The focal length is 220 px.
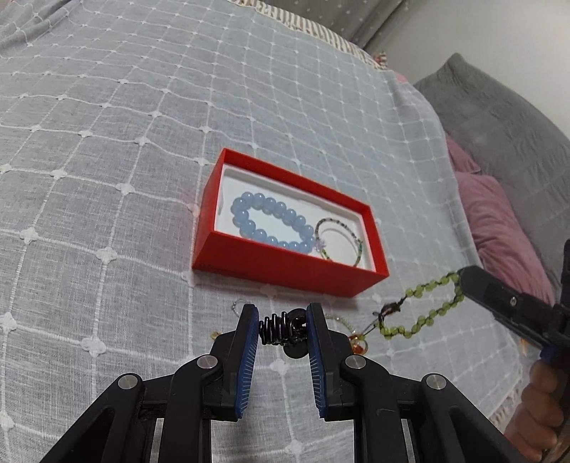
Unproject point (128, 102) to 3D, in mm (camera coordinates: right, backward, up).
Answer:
(-210, -269, 182)

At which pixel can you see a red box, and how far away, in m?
(285,272), 0.223 m

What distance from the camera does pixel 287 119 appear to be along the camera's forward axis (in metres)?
0.467

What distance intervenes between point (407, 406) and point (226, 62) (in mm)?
650

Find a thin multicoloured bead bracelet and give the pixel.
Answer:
(340, 240)

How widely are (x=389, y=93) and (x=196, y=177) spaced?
0.786 metres

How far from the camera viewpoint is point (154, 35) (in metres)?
0.425

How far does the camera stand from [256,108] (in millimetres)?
421

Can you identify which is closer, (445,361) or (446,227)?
(445,361)

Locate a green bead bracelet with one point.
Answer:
(423, 308)

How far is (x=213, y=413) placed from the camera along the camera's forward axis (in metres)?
0.063

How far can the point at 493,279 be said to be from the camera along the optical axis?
122mm

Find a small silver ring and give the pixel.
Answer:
(236, 306)

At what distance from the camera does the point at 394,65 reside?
164.2 centimetres

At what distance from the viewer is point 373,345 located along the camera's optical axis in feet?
0.843

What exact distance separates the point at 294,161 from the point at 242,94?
0.609 feet

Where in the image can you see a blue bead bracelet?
(270,222)

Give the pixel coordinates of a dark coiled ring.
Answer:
(281, 329)

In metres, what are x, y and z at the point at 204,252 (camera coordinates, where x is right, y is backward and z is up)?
(-0.060, -0.189, -0.010)

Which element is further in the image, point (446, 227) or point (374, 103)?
point (374, 103)

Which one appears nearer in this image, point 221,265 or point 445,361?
point 221,265

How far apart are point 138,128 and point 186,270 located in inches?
7.43

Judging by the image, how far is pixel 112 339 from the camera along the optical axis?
0.140m
